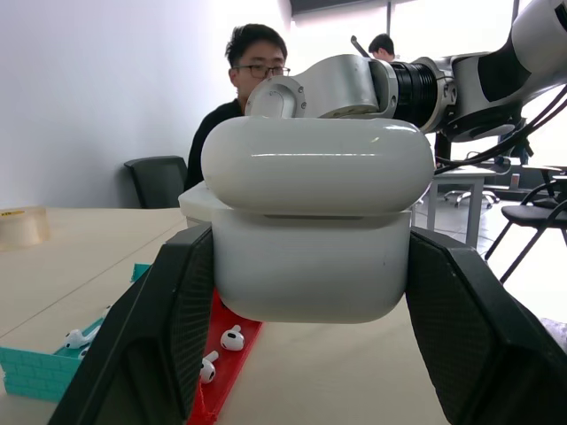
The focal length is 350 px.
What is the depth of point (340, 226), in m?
0.084
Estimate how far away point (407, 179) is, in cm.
7.5
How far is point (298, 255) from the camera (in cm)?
8.4
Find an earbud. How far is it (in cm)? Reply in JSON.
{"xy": [231, 340], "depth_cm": 28.2}
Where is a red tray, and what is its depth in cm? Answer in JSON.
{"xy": [211, 394], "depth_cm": 24.2}
